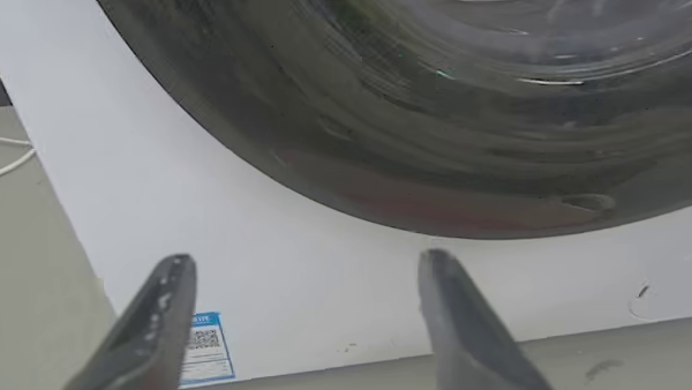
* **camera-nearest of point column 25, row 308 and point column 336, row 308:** Point column 336, row 308.
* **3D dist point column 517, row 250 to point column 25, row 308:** 568 mm.
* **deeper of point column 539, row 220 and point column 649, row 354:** Point column 649, row 354.
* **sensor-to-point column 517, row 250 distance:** 463 mm.
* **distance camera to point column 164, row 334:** 83 mm.
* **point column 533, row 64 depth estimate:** 334 mm.
